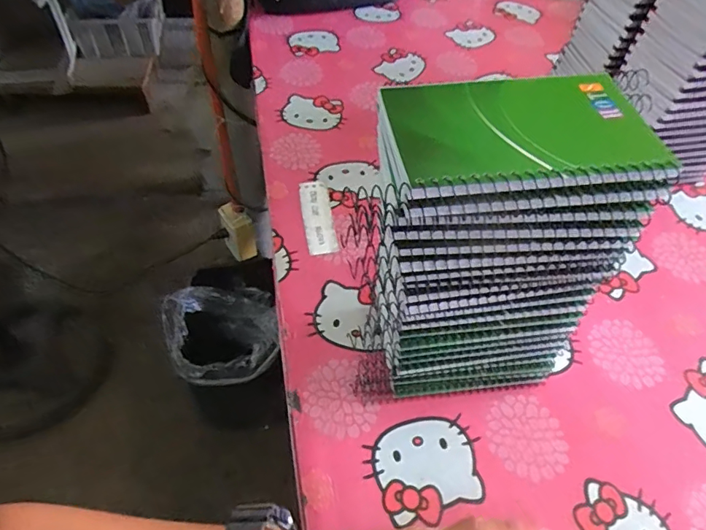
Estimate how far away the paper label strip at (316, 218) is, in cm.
52.4
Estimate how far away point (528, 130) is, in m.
0.236
